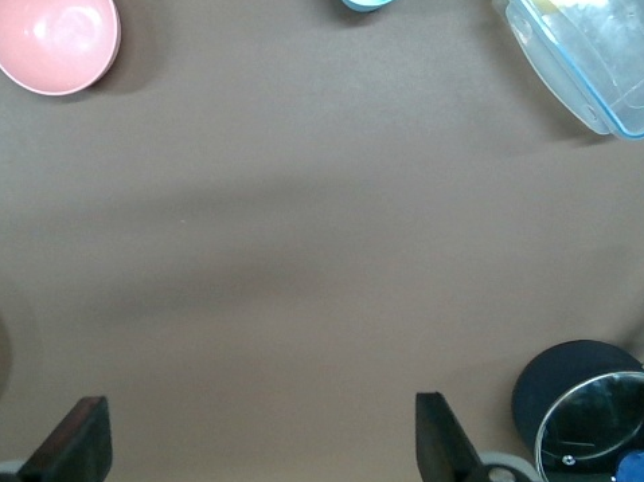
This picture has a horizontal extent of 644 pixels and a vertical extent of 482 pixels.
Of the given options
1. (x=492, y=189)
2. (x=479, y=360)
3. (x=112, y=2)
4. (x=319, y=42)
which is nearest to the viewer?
(x=112, y=2)

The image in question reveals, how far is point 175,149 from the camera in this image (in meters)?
0.562

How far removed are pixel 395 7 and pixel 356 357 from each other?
1.278 ft

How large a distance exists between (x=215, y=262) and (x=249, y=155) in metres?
0.128

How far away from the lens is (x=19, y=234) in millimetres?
584

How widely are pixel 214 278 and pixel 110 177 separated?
0.532 ft

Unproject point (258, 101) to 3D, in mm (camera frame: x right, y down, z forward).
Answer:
(-68, -151, 550)

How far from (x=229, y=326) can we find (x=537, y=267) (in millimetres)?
354

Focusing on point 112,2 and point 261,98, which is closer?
point 112,2

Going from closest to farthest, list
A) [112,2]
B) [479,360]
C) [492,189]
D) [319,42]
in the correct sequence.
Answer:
1. [112,2]
2. [319,42]
3. [492,189]
4. [479,360]

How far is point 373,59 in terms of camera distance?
1.772ft

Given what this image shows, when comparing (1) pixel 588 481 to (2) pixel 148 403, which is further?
(2) pixel 148 403

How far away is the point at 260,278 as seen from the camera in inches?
23.39

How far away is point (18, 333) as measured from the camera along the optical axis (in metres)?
0.611

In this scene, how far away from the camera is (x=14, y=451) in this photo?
646mm

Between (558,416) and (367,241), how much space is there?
0.880ft

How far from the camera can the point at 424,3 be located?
1.729 feet

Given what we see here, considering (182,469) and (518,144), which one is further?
(182,469)

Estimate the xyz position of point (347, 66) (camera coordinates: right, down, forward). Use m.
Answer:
(0.027, -0.185, 0.542)

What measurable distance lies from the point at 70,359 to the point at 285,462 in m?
0.289

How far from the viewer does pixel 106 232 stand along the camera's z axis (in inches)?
22.96

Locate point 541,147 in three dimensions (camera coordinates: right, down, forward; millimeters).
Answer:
(234, -101, 560)

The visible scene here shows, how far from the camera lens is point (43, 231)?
583mm
